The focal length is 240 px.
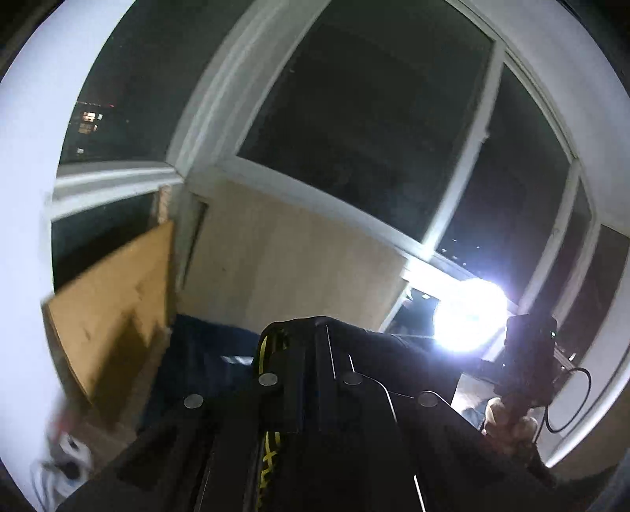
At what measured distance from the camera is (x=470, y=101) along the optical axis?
554mm

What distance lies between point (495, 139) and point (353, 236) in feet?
2.179

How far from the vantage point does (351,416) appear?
2.47 inches

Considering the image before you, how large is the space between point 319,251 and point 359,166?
244mm

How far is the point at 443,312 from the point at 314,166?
617 mm

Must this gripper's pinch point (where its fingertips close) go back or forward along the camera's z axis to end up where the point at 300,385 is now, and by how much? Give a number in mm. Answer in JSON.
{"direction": "back", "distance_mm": 57}

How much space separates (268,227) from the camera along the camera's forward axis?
552mm

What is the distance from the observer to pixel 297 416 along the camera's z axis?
6.1 centimetres

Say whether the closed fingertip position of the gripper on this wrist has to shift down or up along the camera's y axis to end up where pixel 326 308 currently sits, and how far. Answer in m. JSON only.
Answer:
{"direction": "down", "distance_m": 0.079}

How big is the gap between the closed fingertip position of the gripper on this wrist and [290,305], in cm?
49.5

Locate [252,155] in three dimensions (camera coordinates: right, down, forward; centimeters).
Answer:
(-14.9, -27.1, 54.3)

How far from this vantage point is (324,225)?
1.898ft

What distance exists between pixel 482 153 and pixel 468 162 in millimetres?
85

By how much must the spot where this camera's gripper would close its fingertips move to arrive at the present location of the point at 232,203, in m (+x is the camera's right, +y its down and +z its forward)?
(-0.184, -0.177, 0.389)

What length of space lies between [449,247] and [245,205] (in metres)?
0.632

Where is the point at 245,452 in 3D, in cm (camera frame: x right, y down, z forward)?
(-1.7, 4.6, 4.5)

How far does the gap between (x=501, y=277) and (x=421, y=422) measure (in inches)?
41.52

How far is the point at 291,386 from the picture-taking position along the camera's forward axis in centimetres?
7.2

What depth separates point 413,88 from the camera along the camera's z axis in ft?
1.744

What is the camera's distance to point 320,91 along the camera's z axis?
0.511 m

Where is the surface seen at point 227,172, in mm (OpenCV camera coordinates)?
(-205, -221, 522)

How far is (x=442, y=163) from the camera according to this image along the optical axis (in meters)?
0.613
